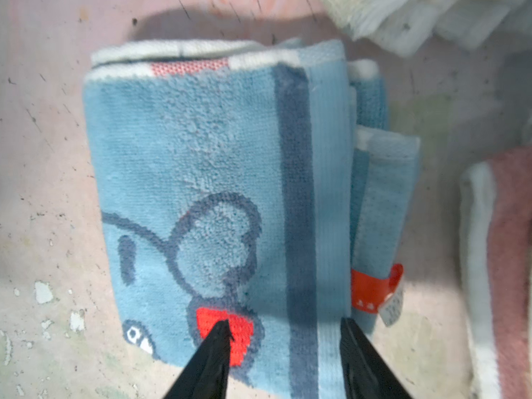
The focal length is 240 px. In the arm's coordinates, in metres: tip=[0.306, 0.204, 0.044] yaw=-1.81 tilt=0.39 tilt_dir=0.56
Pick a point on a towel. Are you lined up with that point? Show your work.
Towel: pixel (219, 130)
Spot straight below the gripper: (280, 329)
Offset right in the image ≈ -0.023 m
Offset up in the image ≈ 0.072 m
Image right, in the arm's axes = (cos(yaw), sin(yaw)) = (cos(-1.81), sin(-1.81)) = (-0.237, -0.972)
Image up, in the arm's axes = (-sin(yaw), cos(yaw)) = (0.972, -0.237)
Move = offset right * image right + offset up * image up = -0.023 * (-0.237, -0.972) + 0.072 * (0.972, -0.237) = (0.075, 0.005) m
Target = tip + move = (0.306, 0.204) + (0.075, 0.005) = (0.381, 0.209) m
Length of the move = sqrt(0.075^2 + 0.005^2) = 0.075 m
Lined up (within 0.02 m)? 0.075 >= 0.02, so no
